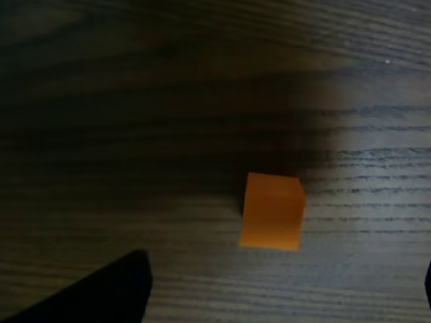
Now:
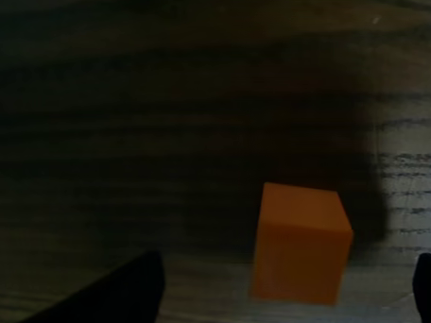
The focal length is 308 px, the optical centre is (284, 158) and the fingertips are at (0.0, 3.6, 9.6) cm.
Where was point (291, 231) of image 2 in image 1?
[266, 197]
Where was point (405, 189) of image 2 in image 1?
[345, 175]
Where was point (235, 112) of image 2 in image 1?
[228, 124]
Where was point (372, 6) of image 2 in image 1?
[315, 55]
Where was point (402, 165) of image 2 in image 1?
[342, 159]
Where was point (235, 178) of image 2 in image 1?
[228, 169]
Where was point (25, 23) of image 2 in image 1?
[88, 66]
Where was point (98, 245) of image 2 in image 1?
[128, 221]
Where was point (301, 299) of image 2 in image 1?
[275, 246]
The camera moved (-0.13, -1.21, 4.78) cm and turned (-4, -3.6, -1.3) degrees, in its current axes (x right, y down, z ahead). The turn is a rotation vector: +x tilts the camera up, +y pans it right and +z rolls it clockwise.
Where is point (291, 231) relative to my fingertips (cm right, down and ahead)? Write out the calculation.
Match in image 1: (266, 197)
Lens distortion: small
Corrected for the turn = (266, 197) rotated by (4, 3.6, 1.3) degrees = (285, 175)
Parallax in y = 175 − 231 = -56 px
Pixels from centre = 175 − 158 = 17 px
Depth = (focal length × move down − pixels from centre × move ahead) / parallax = (308 × (-1.21) − 17 × 4.78) / (-56) = (-372.68 − 81.26) / (-56) = -453.94 / (-56) = 8.1 cm
Right of the camera = (x − centre x) × depth / focal length = (291 − 284) × 8.1 / 308 = 0.2 cm
Down from the camera = (y − centre y) × depth / focal length = (231 − 158) × 8.1 / 308 = 1.9 cm
From the fingertips = (right, down, depth) − fingertips = (0.2, 1.9, 8.1) − (0.0, 3.6, 9.6) = (0.2, -1.7, -1.5) cm
Between the fingers? no
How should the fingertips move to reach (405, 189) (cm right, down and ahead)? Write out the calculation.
Match in image 1: (345, 175)
Lens distortion: small
Corrected for the turn = (345, 175) rotated by (4, 3.6, 1.3) degrees = (365, 155)
Parallax in x = 365 − 405 = -40 px
Pixels from centre = 365 − 284 = 81 px
Depth = (focal length × move right − pixels from centre × move ahead) / parallax = (308 × (-0.13) − 81 × 4.78) / (-40) = (-40.04 − 387.18) / (-40) = -427.22 / (-40) = 10.7 cm
Right of the camera = (x − centre x) × depth / focal length = (405 − 284) × 10.7 / 308 = 4.2 cm
Down from the camera = (y − centre y) × depth / focal length = (189 − 158) × 10.7 / 308 = 1.1 cm
From the fingertips = (right, down, depth) − fingertips = (4.2, 1.1, 10.7) − (0.0, 3.6, 9.6) = (4.2, -2.5, 1.1) cm
Between the fingers? no
